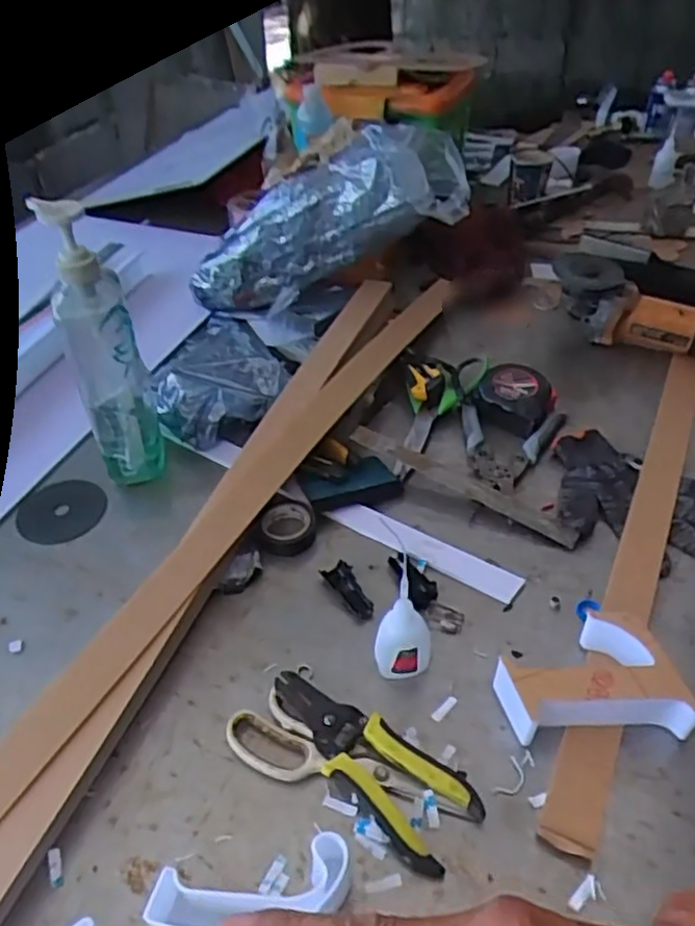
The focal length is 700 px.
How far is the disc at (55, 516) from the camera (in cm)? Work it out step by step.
Endpoints: (16, 527), (107, 496)
Real size ≈ 9.9 cm
Size in the image = √((107 − 16)² + (527 − 496)²) = 96 px
Distance from the camera = focal length × real size / size in the image = 700 × 9.9 / 96 = 72.2 cm
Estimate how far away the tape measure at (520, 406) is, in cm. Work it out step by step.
Endpoints: (476, 400), (554, 400)
Real size ≈ 9.0 cm
Size in the image = 554 − 476 = 78 px
Distance from the camera = focal length × real size / size in the image = 700 × 9.0 / 78 = 80.8 cm
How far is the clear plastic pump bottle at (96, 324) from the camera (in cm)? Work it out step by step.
Endpoints: (56, 200), (143, 482)
Real size ≈ 27.9 cm
Size in the image = √((143 − 56)² + (482 − 200)²) = 295 px
Distance from the camera = focal length × real size / size in the image = 700 × 27.9 / 295 = 66.2 cm
